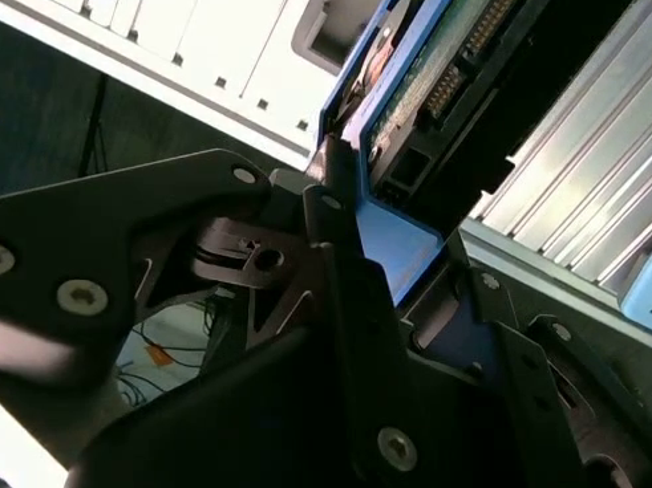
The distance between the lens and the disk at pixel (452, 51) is 12.5 centimetres.
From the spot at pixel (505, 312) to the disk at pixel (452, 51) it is 6.4 centimetres.
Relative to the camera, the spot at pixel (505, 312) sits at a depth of 12.1 centimetres.
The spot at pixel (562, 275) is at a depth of 55.2 centimetres.
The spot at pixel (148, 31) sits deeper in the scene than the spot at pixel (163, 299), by 33.2 centimetres.
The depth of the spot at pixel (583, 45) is 11.5 centimetres.
